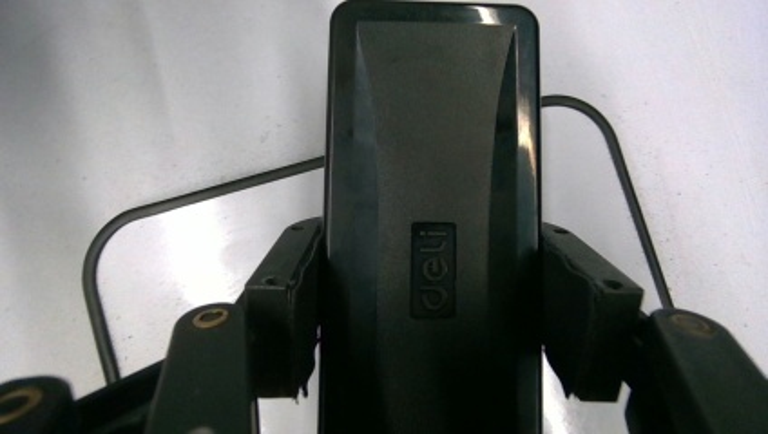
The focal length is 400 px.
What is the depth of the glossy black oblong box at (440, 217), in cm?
8.1
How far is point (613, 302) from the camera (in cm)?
6.0
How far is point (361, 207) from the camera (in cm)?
7.9
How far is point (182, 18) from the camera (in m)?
0.12
